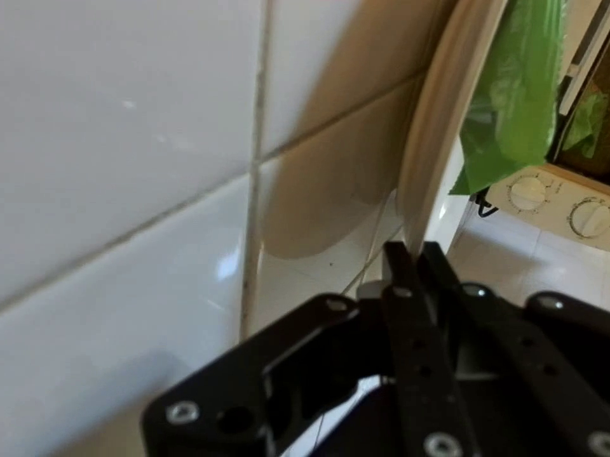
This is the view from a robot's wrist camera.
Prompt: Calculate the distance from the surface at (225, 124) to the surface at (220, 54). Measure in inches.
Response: About 0.5 in.

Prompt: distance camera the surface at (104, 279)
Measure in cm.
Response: About 8.5 cm.

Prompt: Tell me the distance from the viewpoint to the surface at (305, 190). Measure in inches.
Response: About 5.2 in.

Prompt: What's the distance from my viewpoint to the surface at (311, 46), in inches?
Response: About 4.2 in.

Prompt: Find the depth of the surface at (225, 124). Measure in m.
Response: About 0.093 m.

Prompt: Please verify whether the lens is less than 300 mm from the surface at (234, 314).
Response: Yes.

